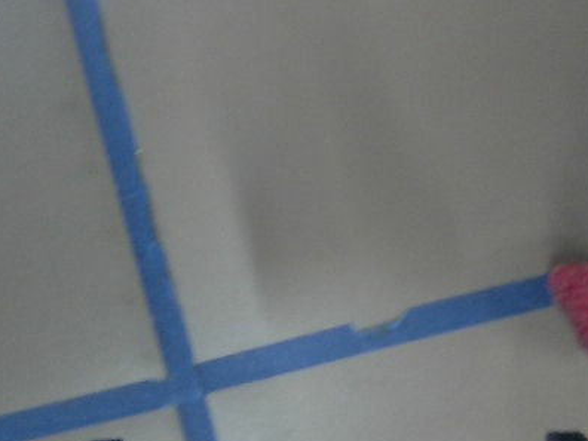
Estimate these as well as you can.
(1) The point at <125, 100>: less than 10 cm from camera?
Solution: no
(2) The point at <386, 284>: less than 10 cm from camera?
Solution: no
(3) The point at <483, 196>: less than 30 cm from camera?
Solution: yes
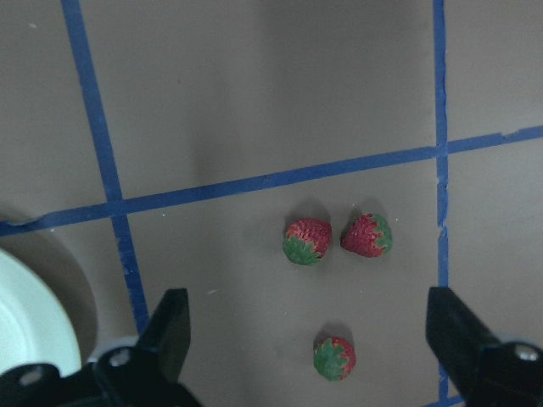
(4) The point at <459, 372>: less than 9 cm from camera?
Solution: no
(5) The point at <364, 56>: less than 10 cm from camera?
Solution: no
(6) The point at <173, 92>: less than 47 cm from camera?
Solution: yes
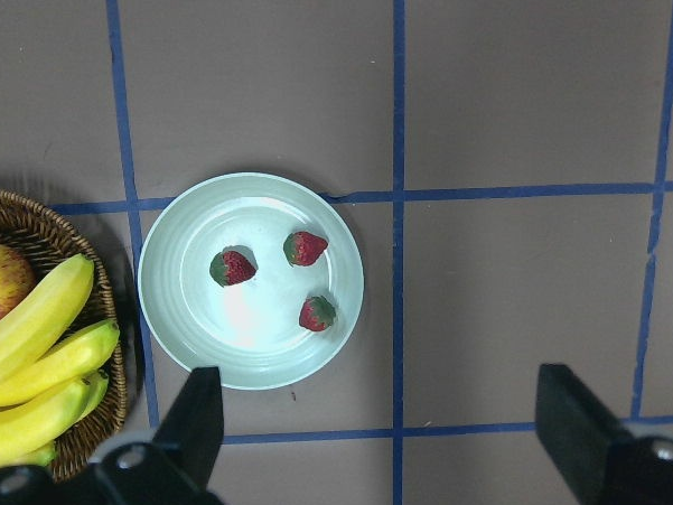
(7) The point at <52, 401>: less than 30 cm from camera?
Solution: no
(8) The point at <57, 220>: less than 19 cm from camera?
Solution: no
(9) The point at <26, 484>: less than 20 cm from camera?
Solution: yes
